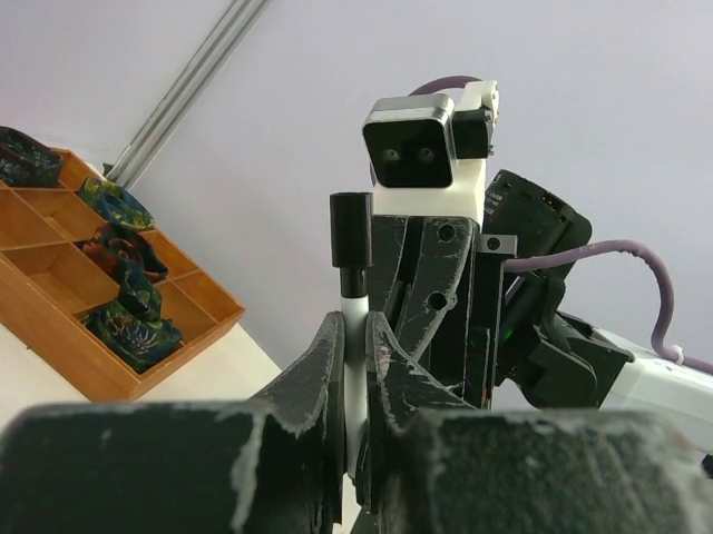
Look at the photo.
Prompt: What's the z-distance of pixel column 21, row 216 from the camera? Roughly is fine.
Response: Measured from the camera, pixel column 21, row 216 is 18 in away.

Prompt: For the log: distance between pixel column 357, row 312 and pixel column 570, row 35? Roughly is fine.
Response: The vector from pixel column 357, row 312 to pixel column 570, row 35 has a length of 27 in.

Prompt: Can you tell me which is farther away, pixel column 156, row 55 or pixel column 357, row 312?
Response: Measured from the camera, the farther of pixel column 156, row 55 and pixel column 357, row 312 is pixel column 156, row 55.

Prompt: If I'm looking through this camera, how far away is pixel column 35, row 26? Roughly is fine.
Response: The distance from the camera to pixel column 35, row 26 is 21 in.

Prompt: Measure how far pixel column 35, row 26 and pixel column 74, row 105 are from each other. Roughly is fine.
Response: The distance of pixel column 35, row 26 from pixel column 74, row 105 is about 5 in.

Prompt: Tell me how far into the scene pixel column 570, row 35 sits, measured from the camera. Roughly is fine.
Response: Along the camera's viewing axis, pixel column 570, row 35 is 25 in out.

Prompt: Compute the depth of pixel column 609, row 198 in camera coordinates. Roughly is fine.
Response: Seen from the camera, pixel column 609, row 198 lies at a depth of 25 in.

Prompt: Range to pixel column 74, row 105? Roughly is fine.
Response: The depth at pixel column 74, row 105 is 26 in.

